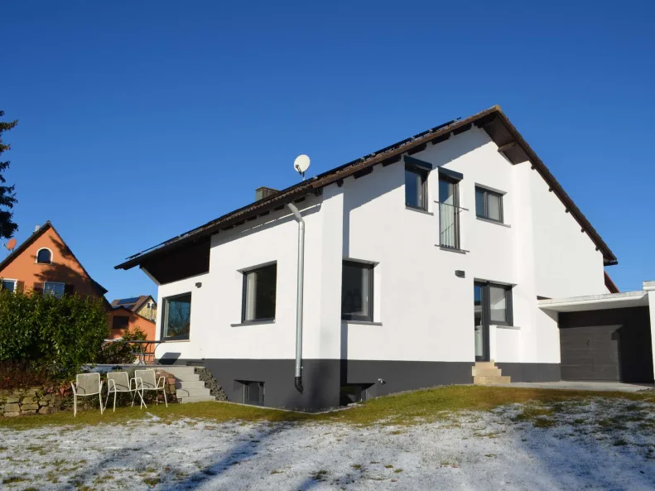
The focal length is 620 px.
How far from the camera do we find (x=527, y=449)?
7.51 m

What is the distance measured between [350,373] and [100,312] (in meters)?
5.68

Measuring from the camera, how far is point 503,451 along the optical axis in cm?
743

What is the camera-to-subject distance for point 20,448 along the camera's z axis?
8185 mm

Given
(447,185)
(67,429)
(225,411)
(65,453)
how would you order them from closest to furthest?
(65,453) → (67,429) → (225,411) → (447,185)

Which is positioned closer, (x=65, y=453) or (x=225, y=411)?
(x=65, y=453)

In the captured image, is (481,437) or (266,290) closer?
(481,437)

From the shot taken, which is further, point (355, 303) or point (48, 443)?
point (355, 303)

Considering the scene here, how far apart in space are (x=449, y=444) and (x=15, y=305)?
937 centimetres

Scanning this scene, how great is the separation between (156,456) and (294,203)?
22.7 ft

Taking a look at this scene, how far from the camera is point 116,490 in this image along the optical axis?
598 centimetres

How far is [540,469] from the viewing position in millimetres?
6596

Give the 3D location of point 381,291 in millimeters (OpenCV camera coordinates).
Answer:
(1181, 998, 13678)

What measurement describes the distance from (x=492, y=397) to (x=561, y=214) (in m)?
8.80

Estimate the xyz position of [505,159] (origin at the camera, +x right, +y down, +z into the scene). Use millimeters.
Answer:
(5194, -2513, 18135)

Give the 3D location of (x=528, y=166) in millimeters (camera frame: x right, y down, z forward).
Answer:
(5860, -2316, 18092)

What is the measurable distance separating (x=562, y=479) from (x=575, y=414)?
12.8 ft

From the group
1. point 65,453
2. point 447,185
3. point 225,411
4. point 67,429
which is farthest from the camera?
point 447,185

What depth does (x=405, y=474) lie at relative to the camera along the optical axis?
21.4 ft

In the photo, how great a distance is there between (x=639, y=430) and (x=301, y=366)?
635 centimetres

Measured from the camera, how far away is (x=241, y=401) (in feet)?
48.5

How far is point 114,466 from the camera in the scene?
23.1 ft

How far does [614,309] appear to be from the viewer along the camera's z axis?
56.3 ft
